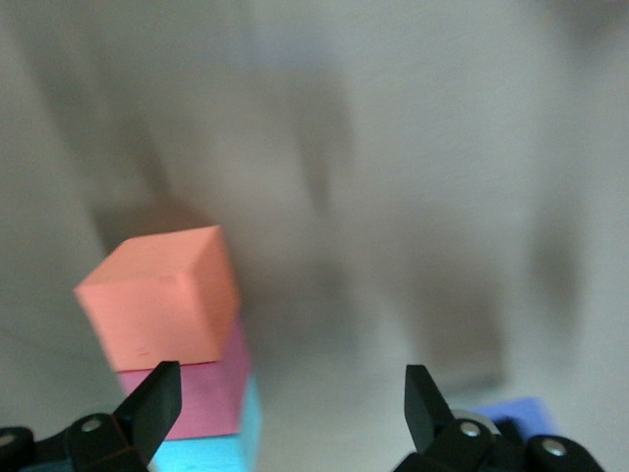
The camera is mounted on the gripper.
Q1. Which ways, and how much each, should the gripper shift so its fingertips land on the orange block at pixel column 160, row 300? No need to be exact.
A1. That's 7 cm left, 3 cm up and 3 cm forward.

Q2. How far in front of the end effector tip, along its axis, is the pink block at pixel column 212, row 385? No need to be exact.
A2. 6 cm or so.

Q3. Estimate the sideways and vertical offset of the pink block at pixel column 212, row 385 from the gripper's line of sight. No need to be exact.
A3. The move is 5 cm left and 3 cm down.

